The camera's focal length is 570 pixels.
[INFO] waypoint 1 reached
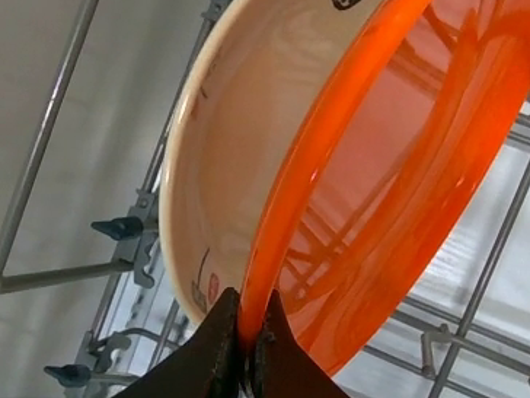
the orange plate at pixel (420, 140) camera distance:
193 mm
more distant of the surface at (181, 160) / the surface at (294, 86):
the surface at (294, 86)
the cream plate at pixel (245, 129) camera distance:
193 mm
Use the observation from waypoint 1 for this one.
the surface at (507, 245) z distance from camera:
273 mm
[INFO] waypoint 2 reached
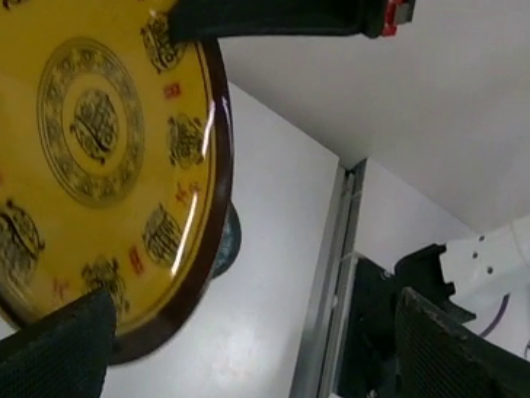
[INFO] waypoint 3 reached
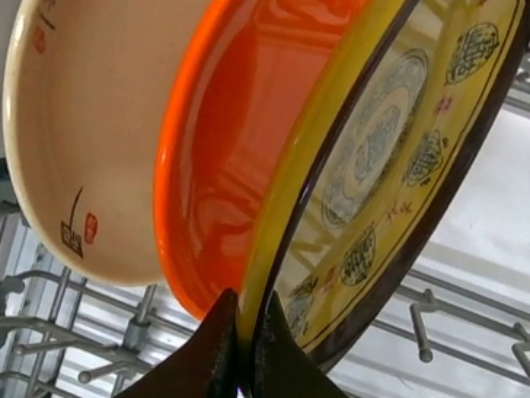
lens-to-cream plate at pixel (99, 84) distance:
185 mm
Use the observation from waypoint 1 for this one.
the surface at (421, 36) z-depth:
157 mm
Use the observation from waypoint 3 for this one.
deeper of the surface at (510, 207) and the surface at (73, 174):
the surface at (510, 207)
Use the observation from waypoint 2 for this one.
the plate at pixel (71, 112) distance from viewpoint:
184 mm
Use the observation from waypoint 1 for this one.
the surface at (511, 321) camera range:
271 mm
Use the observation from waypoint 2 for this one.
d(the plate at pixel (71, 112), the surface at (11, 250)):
52 mm
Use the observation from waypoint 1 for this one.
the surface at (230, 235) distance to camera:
206 mm
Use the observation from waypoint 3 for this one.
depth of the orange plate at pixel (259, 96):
182 mm
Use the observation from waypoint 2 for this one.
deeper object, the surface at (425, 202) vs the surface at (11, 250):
the surface at (425, 202)
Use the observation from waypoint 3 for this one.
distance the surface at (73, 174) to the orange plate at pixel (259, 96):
66 mm
